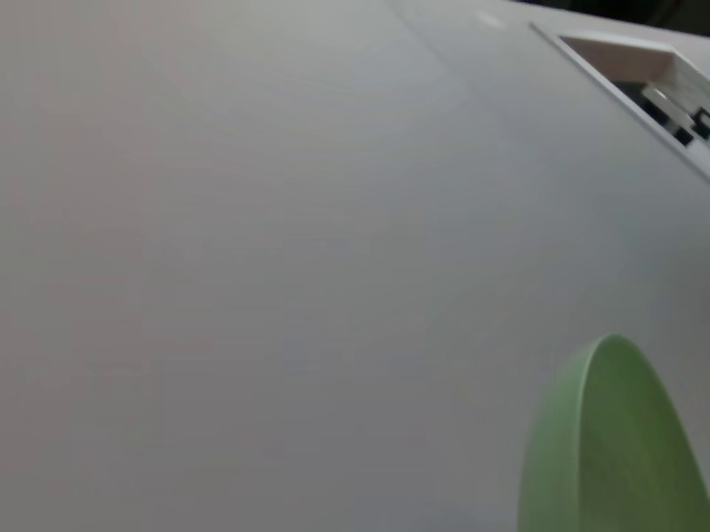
Q: what is distance between point (663,74) and point (71,512)
Give it in centimeters. Digits only.
A: 150.3
Q: Is the separation between point (682,130) and the camera under 300 centimeters? (yes/no)
A: Yes
Q: what is distance of point (547,328) to the camera
Give it in centimeters. Digits only.
A: 75.4
Q: From the camera, how far is point (490,416) in centimeters? Digits only.
A: 64.8
Q: Give me the range from the camera to point (663,74). Give it in centimeters. Digits only.
A: 151.4
Q: please estimate depth for point (61,453)
Give it in centimeters. Digits only.
A: 47.2
Q: Where along the depth axis is point (71,512), counting from the camera in centimeters? Digits only.
A: 45.2
